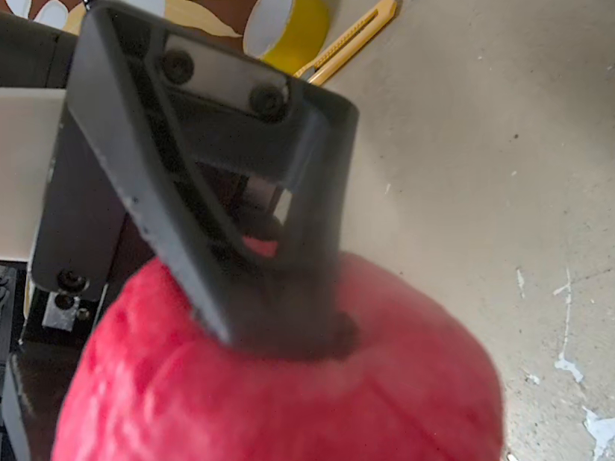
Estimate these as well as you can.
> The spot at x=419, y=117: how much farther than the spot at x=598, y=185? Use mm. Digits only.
110
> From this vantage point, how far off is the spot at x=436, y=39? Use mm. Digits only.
431
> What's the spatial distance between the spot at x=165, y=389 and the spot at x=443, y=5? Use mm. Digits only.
440
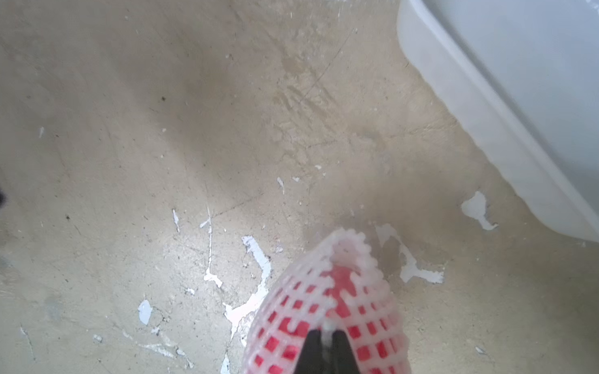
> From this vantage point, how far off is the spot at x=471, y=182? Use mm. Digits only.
204
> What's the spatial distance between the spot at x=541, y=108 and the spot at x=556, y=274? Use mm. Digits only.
121
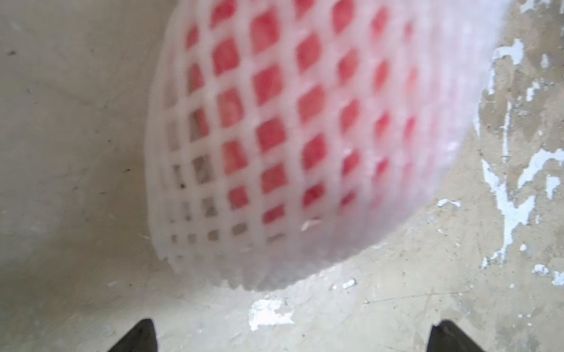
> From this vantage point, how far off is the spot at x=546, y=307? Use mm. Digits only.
228
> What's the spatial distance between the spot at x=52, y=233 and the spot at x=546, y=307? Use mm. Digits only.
305
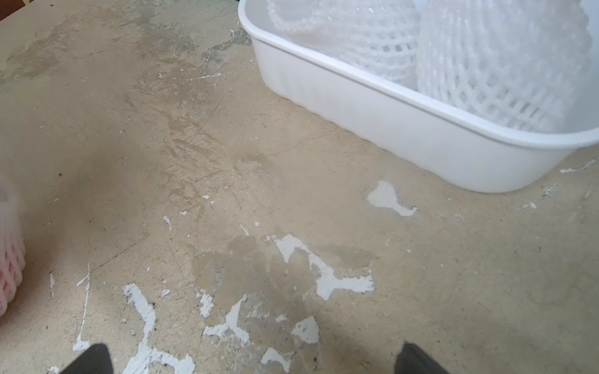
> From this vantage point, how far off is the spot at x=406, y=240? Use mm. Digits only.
206
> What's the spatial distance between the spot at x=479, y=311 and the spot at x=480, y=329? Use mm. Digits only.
9
